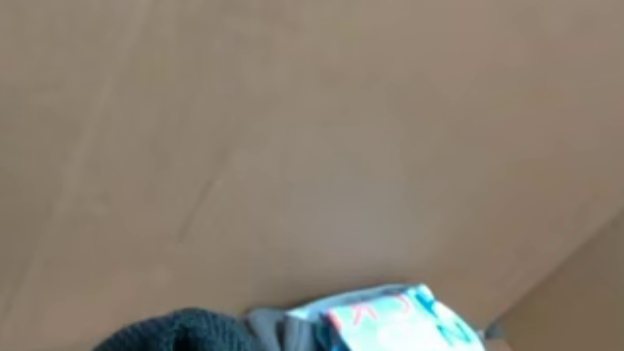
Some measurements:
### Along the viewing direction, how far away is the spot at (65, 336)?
64.7 centimeters.

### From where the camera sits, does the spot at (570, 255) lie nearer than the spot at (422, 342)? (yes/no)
No.

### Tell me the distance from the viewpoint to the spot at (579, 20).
60.3 centimeters.

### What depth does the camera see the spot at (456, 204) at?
78.0 centimeters.

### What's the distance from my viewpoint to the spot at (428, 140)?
65.1 centimeters.

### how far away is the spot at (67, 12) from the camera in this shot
37.1 centimeters.

